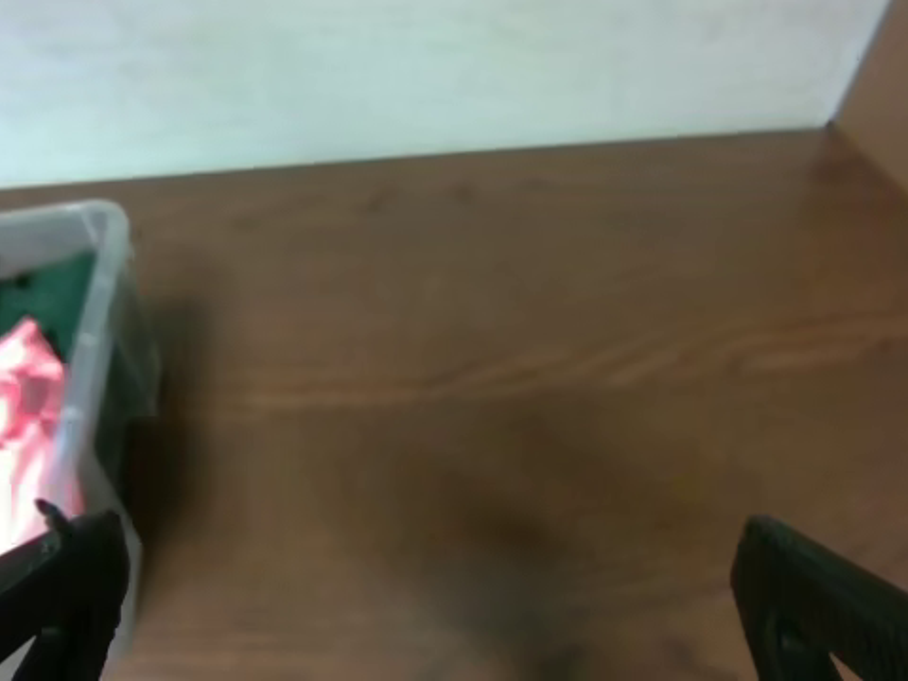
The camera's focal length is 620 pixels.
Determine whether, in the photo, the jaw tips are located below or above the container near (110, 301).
below

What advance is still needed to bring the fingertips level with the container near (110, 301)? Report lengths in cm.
26 centimetres

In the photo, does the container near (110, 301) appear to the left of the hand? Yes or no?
yes

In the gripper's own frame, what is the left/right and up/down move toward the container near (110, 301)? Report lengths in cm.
left 19 centimetres, then down 6 centimetres

